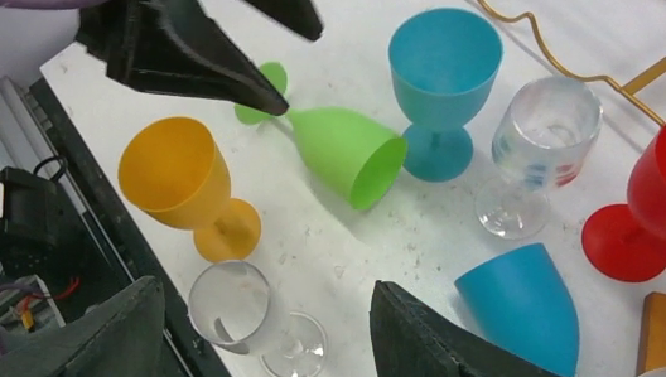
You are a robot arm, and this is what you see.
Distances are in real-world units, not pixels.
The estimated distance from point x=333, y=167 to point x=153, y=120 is 26 centimeters.
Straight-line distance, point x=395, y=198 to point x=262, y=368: 22 centimeters.
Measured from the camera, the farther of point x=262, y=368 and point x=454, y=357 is point x=262, y=368.
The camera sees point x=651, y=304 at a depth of 49 centimeters.
